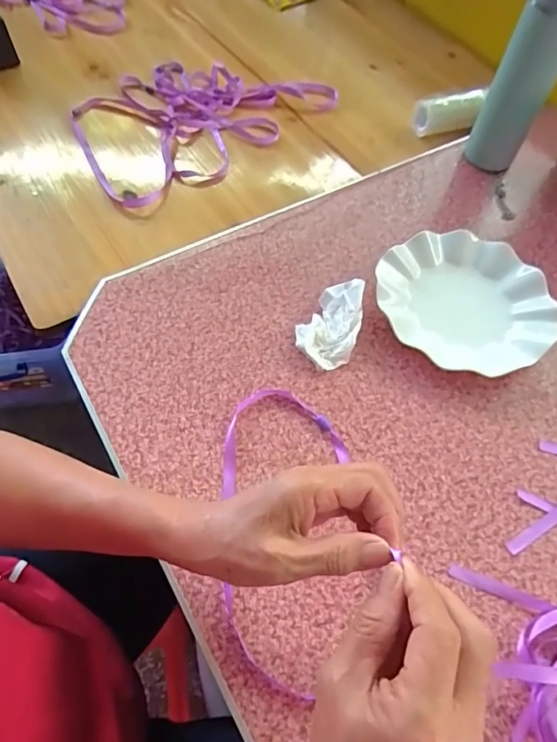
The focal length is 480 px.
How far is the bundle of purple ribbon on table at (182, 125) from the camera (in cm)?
71.3
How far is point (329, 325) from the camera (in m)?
0.473
